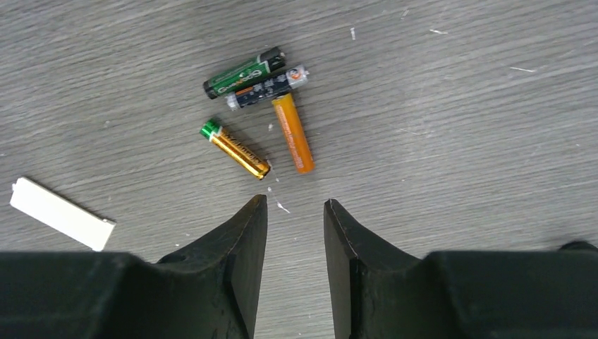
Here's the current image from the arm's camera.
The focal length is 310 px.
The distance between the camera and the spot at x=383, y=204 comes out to 0.183 m.
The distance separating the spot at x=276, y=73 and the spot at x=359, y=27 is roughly 0.046 m.
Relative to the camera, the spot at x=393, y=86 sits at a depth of 0.158 m.
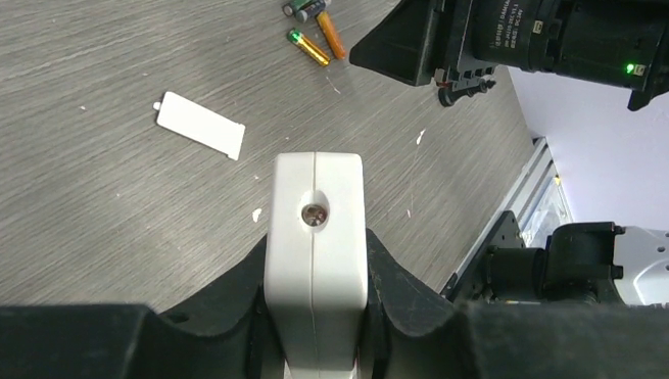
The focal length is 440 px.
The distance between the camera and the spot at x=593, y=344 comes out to 0.033 m.
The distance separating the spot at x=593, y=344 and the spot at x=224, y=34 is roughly 0.327 m.
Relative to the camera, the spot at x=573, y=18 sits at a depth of 0.254 m.
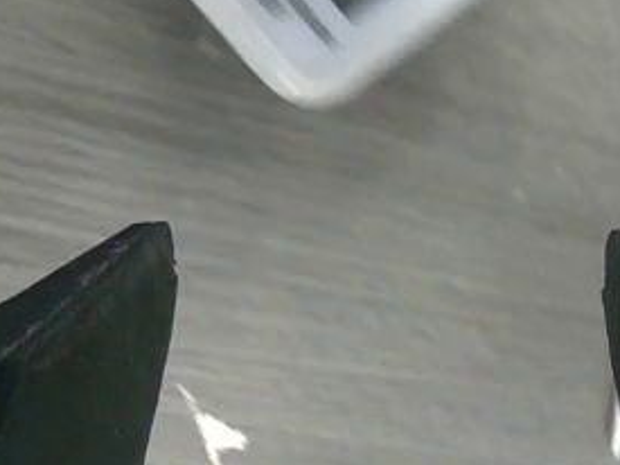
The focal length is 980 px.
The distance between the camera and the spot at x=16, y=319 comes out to 0.110 m.
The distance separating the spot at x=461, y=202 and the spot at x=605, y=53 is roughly 0.040 m.
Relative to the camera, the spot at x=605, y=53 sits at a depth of 0.180 m.
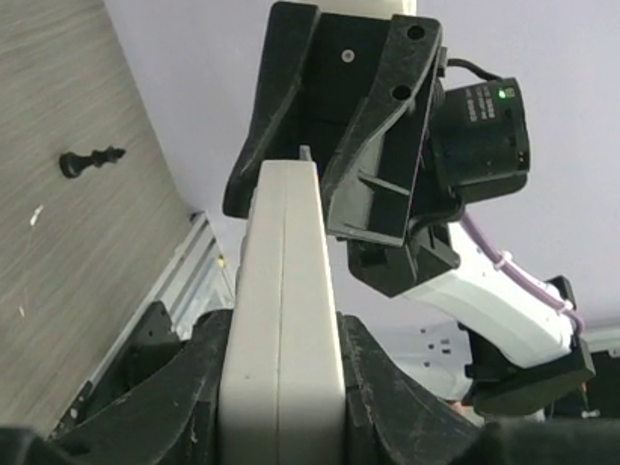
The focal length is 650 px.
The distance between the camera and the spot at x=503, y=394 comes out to 0.579 m.
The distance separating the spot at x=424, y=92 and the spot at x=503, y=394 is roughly 0.372 m.
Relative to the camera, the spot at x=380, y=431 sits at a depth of 0.076 m.
